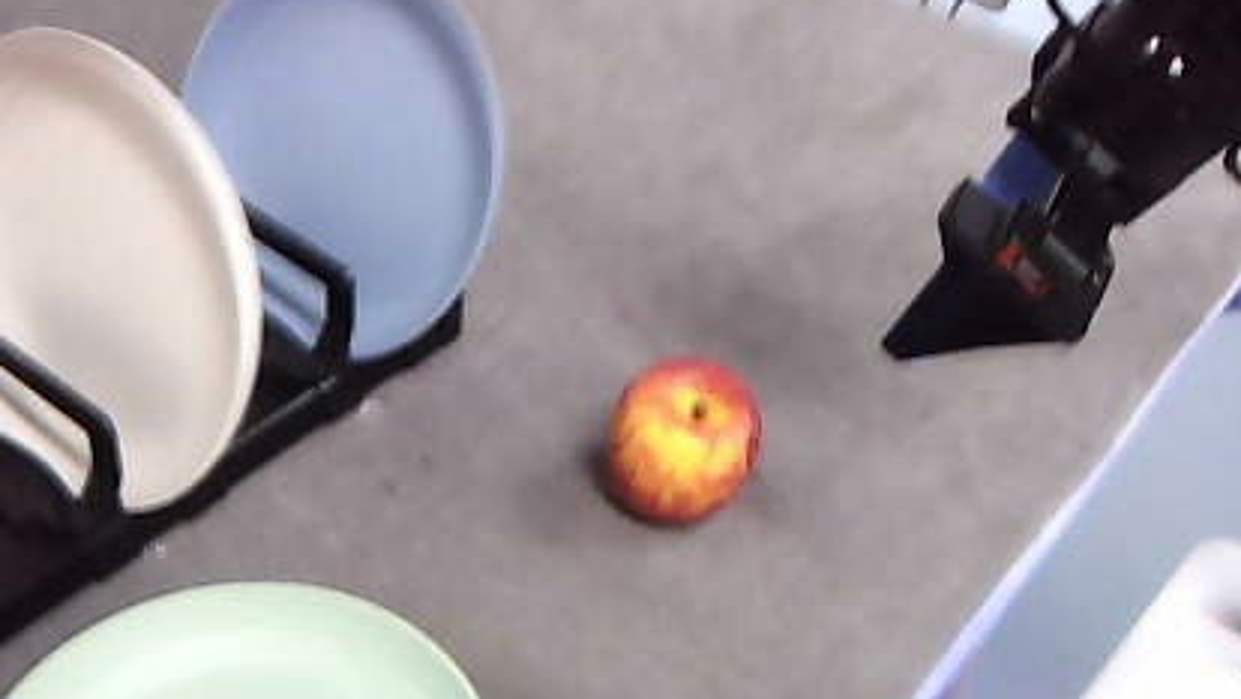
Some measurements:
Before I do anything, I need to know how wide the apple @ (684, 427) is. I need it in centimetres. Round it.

7 cm

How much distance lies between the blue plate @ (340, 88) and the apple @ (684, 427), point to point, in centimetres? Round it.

25 cm

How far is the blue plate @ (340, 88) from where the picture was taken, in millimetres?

683 mm

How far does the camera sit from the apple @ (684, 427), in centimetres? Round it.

63 cm

